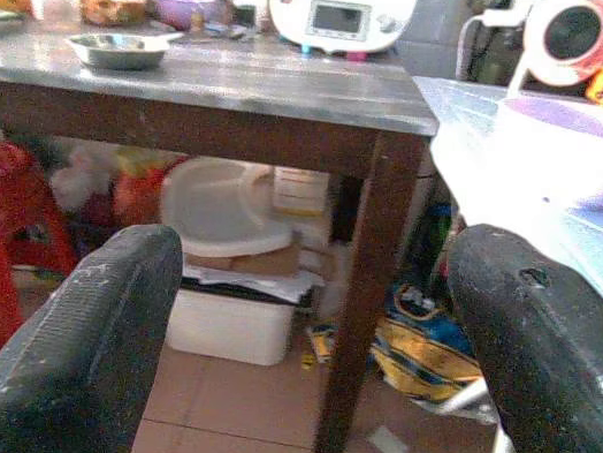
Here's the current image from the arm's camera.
Q1. Now determine: the point at 394,172 or the dark table leg at 358,295, which is farther from the camera?
A1. The farther one is the dark table leg at 358,295.

Q2. Tell me how far into the scene the point at 399,424 sits, measured from the camera.
A2. Looks like 101.7cm.

Q3. How far does the point at 130,417 lie from the point of view of this shot?
A3. Close to 7.2cm.

Q4. Is the point at 229,324 or is the point at 508,400 the farther one from the camera?
A4. The point at 229,324 is further.

Q5. What's the distance between the dark table leg at 358,295 and the point at 399,424?
A5. roughly 44.8cm

Q6. How far into the scene is the point at 299,282, counting from the camera?
A6. 100.2cm or so.

Q7. What's the range from the camera to the point at 205,299?
A7. The point at 205,299 sits about 100.7cm away.

